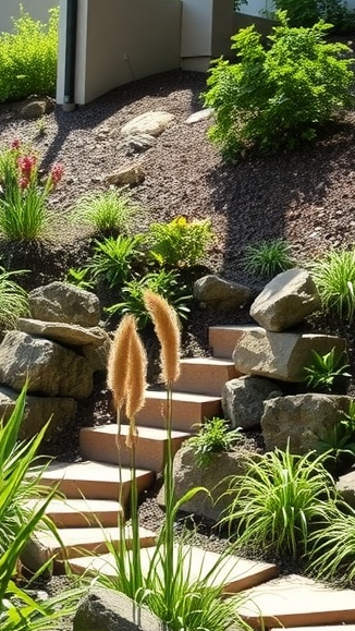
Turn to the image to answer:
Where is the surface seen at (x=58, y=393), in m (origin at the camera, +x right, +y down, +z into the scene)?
(-0.68, 0.45, 5.94)

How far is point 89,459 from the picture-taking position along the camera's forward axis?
578 centimetres

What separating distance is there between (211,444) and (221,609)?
1795 mm

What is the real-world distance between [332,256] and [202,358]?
38.1 inches

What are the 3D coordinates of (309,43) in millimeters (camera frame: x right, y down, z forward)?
(1023, -2100, 8202)

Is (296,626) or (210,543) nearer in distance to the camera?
(296,626)

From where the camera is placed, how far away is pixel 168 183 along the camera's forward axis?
8.26 m

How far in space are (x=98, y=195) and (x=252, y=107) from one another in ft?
4.46

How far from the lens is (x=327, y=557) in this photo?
4.46 m

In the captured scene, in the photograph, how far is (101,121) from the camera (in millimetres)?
10024

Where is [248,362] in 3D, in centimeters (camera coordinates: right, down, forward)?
(38, 25, 556)

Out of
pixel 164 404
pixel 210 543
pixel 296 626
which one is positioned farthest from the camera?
pixel 164 404

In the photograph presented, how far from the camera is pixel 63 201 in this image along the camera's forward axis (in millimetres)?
8209

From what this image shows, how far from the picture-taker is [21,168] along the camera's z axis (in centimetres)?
739

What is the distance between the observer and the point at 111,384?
2.82m

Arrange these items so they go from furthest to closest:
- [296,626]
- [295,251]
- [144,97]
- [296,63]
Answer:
[144,97]
[296,63]
[295,251]
[296,626]

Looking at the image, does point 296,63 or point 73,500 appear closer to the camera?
point 73,500

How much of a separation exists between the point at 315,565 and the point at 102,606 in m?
1.52

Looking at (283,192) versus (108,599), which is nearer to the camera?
(108,599)

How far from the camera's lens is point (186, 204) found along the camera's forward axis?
7.80 metres

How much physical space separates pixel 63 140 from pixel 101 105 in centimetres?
104

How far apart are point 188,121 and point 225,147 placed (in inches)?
51.9

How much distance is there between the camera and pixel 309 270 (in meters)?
6.15
